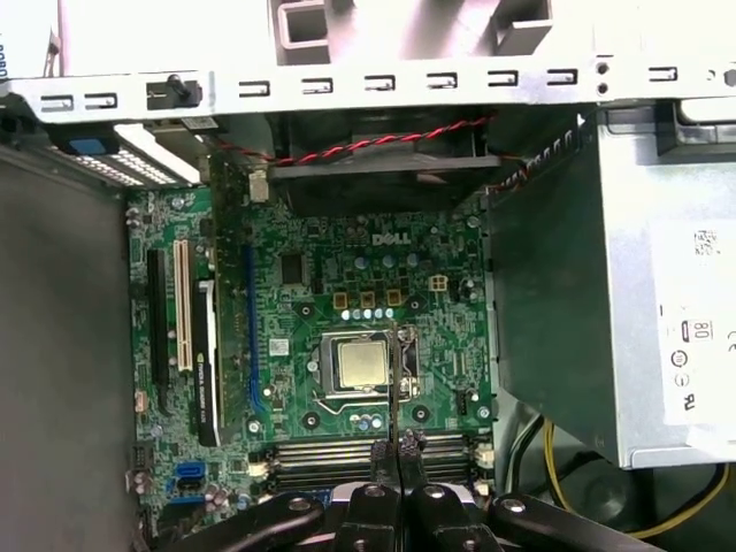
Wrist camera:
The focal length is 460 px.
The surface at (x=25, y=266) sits 22.1 cm from the camera.
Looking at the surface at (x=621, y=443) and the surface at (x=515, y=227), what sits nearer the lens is the surface at (x=621, y=443).
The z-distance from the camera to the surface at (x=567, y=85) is 16.3 cm.
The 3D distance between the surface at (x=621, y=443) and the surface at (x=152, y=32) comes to 38.4 cm.
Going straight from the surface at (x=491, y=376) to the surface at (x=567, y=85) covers 21.2 cm.
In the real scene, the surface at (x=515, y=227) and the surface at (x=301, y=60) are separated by 17.8 cm, point to point.
